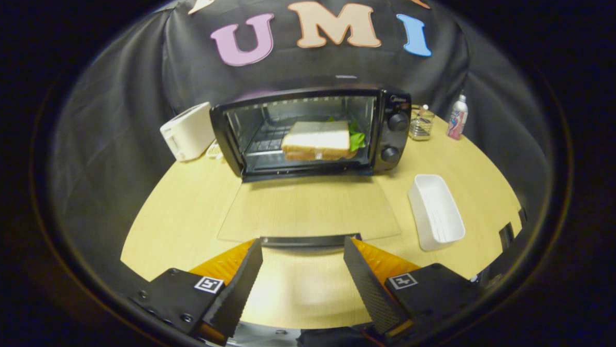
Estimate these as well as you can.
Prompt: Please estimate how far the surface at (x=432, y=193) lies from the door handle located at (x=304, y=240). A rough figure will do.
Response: About 10 inches

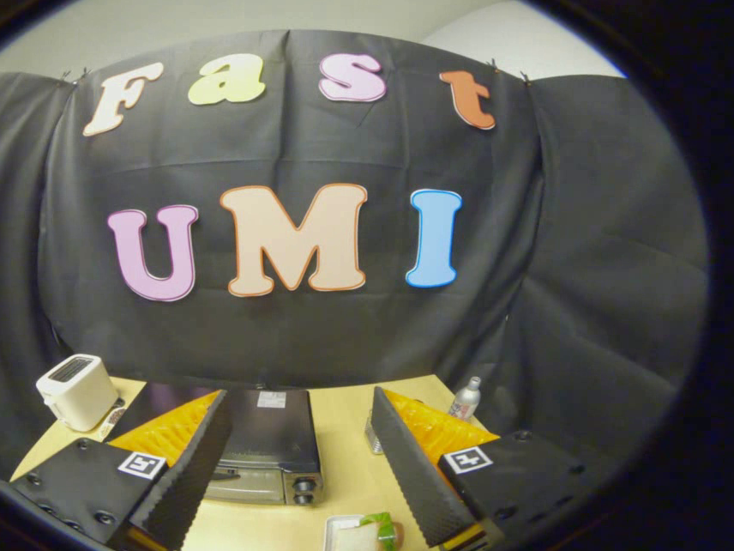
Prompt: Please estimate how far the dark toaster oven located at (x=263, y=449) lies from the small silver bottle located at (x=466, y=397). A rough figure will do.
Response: About 17 inches

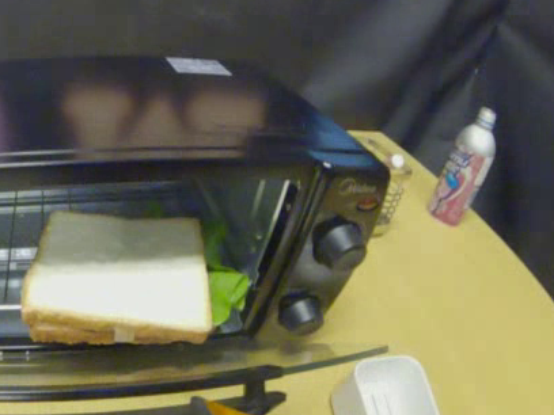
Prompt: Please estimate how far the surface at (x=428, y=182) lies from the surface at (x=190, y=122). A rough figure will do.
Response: About 24 inches

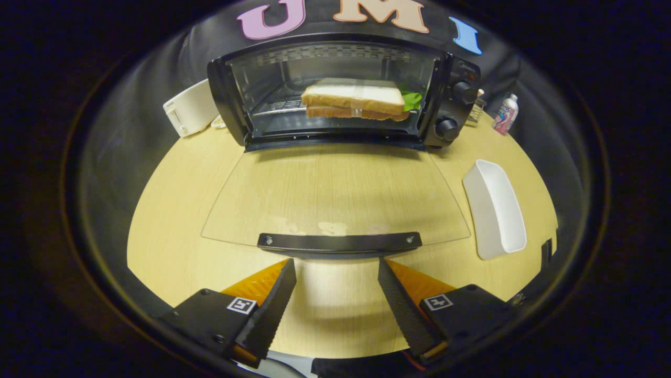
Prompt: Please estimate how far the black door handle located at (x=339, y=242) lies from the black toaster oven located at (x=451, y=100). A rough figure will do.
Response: About 9 inches

